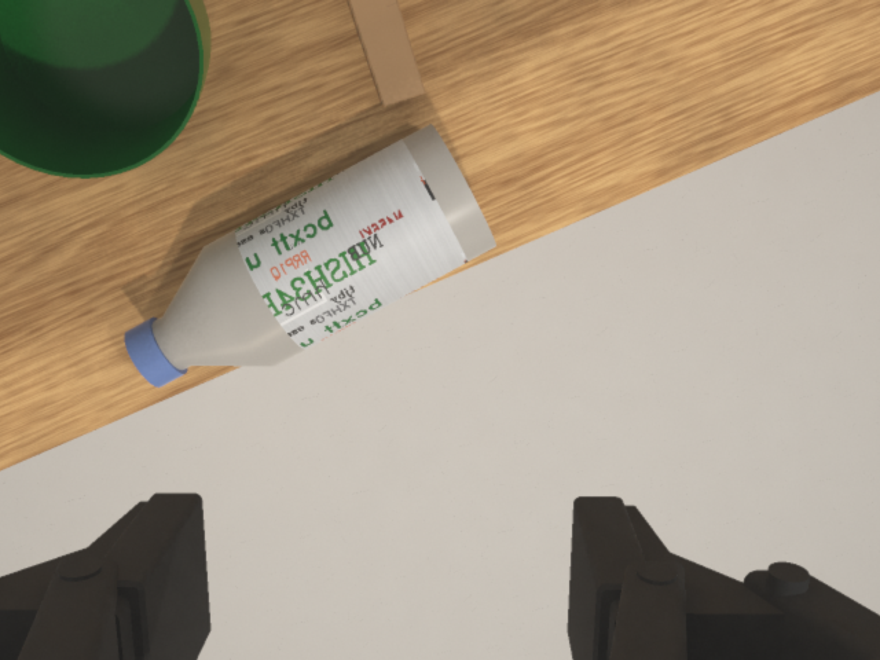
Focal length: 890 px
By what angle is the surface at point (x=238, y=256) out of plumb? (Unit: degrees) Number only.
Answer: 35
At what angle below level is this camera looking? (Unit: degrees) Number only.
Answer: 66
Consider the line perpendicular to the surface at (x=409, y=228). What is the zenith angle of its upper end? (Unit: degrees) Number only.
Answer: 8
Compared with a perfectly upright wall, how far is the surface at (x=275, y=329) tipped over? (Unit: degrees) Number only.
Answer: 77
